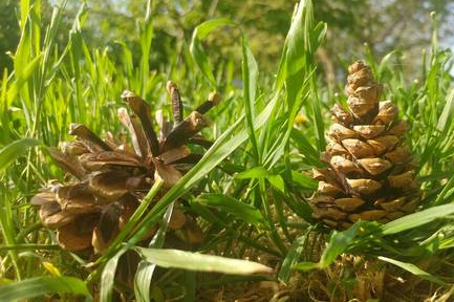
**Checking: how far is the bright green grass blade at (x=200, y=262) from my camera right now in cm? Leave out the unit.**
23.5

